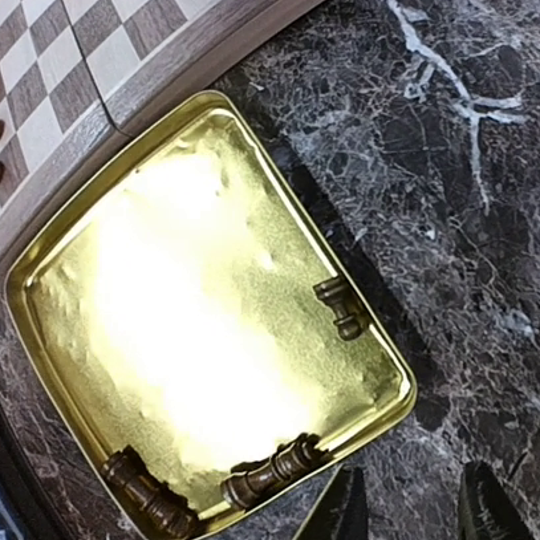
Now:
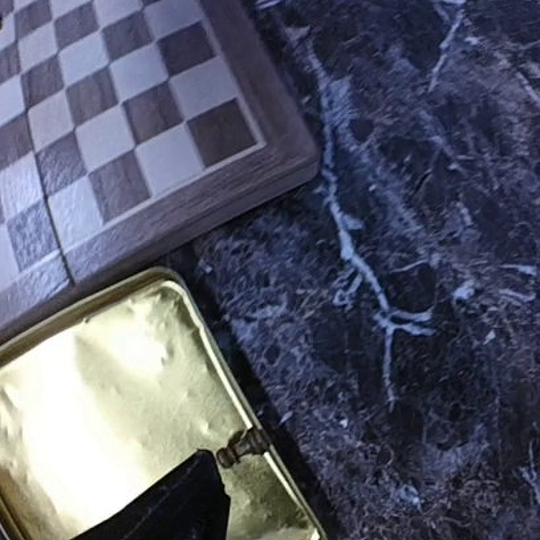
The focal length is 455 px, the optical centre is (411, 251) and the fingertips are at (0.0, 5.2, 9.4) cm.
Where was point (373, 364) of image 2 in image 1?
[459, 160]
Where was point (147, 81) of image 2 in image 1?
out of view
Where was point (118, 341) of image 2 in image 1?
[170, 183]
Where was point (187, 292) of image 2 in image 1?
[238, 115]
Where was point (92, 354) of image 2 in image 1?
[146, 204]
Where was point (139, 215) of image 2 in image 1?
[176, 41]
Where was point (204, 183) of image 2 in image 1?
out of view
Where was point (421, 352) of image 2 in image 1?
[515, 142]
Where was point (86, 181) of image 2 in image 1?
[122, 29]
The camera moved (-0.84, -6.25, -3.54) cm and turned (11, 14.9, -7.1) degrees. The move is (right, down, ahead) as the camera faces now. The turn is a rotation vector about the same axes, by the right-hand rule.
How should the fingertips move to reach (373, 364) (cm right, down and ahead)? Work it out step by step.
Match in image 1: (459, 160)
Lens distortion: small
With the camera's turn undone = (459, 160) rotated by (-11, -14.9, 7.1) degrees = (345, 248)
Parallax in y = 248 - 364 = -116 px
Pixels from centre = 248 - 251 = -3 px
Depth = (focal length * move down - pixels from centre * move ahead) / parallax = (455 * (-6.25) - (-3) * (-3.54)) / (-116) = (-2843.75 - 10.62) / (-116) = -2854.37 / (-116) = 24.6 cm
Right of the camera = (x - centre x) * depth / focal length = (373 - 411) * 24.6 / 455 = -2.1 cm
Down from the camera = (y - centre y) * depth / focal length = (364 - 251) * 24.6 / 455 = 6.1 cm
From the fingertips = (right, down, depth) - fingertips = (-2.1, 6.1, 24.6) - (0.0, 5.2, 9.4) = (-2.1, 0.9, 15.2) cm
Between the fingers? no
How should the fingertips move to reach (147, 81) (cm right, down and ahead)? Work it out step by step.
Match in image 1: out of view, so can't triangulate
Depth ~ 20.8 cm
Right of the camera ~ -14.4 cm
Down from the camera ~ -9.3 cm
From the fingertips = (right, down, depth) - fingertips = (-14.4, -9.3, 20.8) - (0.0, 5.2, 9.4) = (-14.4, -14.5, 11.4) cm
Between the fingers? no
